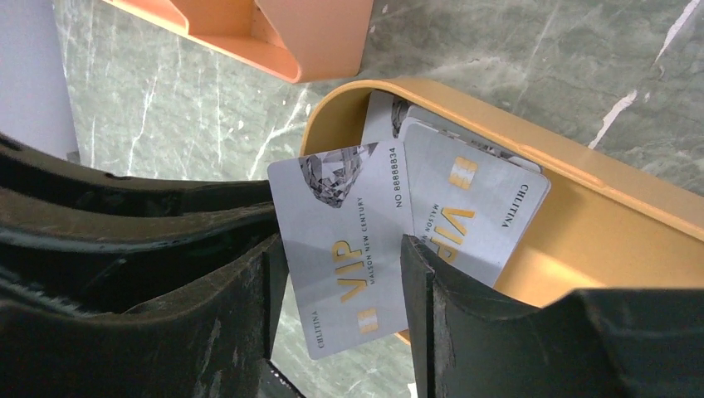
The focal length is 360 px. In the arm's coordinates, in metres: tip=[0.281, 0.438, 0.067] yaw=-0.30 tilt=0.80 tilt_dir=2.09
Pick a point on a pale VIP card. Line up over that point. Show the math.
Pale VIP card: pixel (338, 188)
Going straight down, the gripper lands at: (344, 242)
Error right in the picture ≈ 0.001 m
Error up in the picture ≈ 0.024 m
Picture right, in the arm's axes = (cos(yaw), sin(yaw)) = (cos(-0.30), sin(-0.30)) = (0.955, -0.296)
Picture up, in the arm's axes = (-sin(yaw), cos(yaw)) = (0.296, 0.955)
Move = error right × picture right + error up × picture up = 0.001 × (0.955, -0.296) + 0.024 × (0.296, 0.955) = (0.008, 0.023) m
Target = tip + move = (0.281, 0.438) + (0.008, 0.023) = (0.289, 0.461) m
Distance to move = √(0.008² + 0.023²) = 0.024 m
Lined up before the move (within 0.02 m)? 0.024 ≥ 0.02, so no
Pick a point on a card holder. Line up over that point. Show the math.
Card holder: pixel (614, 235)
Going straight down, the gripper lands at: (344, 242)
Error right in the picture ≈ 0.089 m
Error up in the picture ≈ 0.009 m
Picture right, in the arm's axes = (cos(yaw), sin(yaw)) = (cos(-0.30), sin(-0.30)) = (0.955, -0.296)
Picture up, in the arm's axes = (-sin(yaw), cos(yaw)) = (0.296, 0.955)
Move = error right × picture right + error up × picture up = 0.089 × (0.955, -0.296) + 0.009 × (0.296, 0.955) = (0.088, -0.018) m
Target = tip + move = (0.281, 0.438) + (0.088, -0.018) = (0.369, 0.420) m
Distance to move = √(0.088² + (-0.018)²) = 0.090 m
Lined up before the move (within 0.02 m)? 0.090 ≥ 0.02, so no
